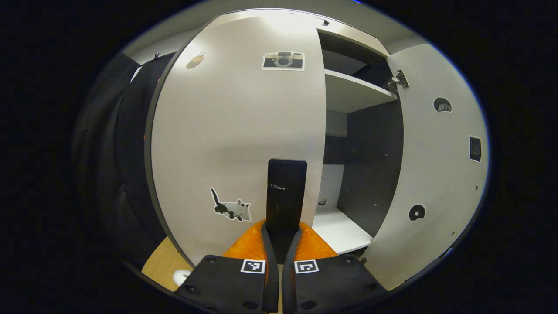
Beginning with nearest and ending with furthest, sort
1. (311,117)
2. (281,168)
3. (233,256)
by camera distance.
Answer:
(233,256) → (281,168) → (311,117)

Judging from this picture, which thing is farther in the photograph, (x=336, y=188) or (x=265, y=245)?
(x=336, y=188)

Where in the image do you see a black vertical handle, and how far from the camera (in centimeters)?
(286, 196), 11.5 centimeters

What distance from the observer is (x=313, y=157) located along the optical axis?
148mm

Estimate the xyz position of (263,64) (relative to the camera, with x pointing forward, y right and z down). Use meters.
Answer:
(0.134, -0.019, -0.132)

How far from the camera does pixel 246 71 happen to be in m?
0.134

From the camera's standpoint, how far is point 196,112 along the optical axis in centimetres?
13.4

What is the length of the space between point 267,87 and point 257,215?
0.559 ft

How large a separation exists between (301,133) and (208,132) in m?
0.103

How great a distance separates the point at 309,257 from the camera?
0.071 m

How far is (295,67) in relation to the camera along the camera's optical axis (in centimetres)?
13.8

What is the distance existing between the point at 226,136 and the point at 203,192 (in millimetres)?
81

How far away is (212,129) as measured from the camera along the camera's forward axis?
139 millimetres

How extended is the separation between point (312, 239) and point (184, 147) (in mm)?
172

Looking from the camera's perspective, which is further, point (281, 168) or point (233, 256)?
point (281, 168)

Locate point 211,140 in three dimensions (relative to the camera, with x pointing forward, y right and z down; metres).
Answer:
(0.140, -0.074, -0.023)

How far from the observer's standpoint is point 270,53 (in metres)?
0.134

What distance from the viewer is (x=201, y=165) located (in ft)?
0.465
